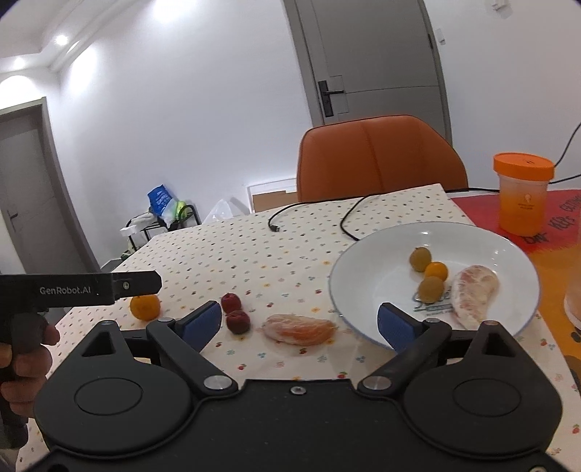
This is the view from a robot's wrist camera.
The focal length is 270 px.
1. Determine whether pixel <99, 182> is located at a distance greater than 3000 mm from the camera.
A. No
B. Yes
A.
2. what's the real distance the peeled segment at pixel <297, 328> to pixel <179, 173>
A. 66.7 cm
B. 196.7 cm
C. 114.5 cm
B.
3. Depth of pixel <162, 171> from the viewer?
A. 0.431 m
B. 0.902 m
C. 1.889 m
C.
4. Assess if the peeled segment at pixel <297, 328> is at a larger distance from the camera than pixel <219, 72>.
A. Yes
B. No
B.
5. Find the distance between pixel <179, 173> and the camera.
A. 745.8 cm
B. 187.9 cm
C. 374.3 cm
B.
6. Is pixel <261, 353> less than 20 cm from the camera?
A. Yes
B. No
B.
